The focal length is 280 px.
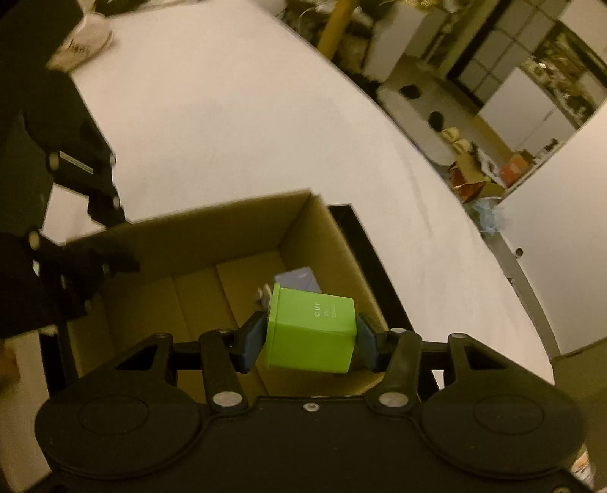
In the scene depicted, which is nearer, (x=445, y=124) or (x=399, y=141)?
(x=399, y=141)

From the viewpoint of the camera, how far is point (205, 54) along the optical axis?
1.396 ft

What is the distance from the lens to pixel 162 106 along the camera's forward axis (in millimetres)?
331

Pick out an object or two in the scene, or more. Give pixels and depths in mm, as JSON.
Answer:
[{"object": "green cube", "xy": [311, 334], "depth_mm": 117}]

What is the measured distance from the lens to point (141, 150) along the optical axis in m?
0.288

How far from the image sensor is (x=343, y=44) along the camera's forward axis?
115.7 centimetres

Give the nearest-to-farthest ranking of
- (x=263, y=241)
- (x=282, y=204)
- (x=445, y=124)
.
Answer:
1. (x=282, y=204)
2. (x=263, y=241)
3. (x=445, y=124)

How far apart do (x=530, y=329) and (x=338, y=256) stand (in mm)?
435

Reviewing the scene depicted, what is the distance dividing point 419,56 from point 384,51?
1215mm

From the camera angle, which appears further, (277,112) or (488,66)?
(488,66)

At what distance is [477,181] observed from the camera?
1.074m

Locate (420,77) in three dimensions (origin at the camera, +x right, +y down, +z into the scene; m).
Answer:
(0.887, -1.426, 1.879)

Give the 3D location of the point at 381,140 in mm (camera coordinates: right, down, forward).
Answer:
(122, -195, 462)

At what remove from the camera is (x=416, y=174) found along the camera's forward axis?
1.479ft

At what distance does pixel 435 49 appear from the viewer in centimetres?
200.5

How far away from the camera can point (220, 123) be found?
1.152ft

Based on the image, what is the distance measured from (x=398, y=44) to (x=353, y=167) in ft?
4.668

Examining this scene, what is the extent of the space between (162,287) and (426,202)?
38.9 centimetres
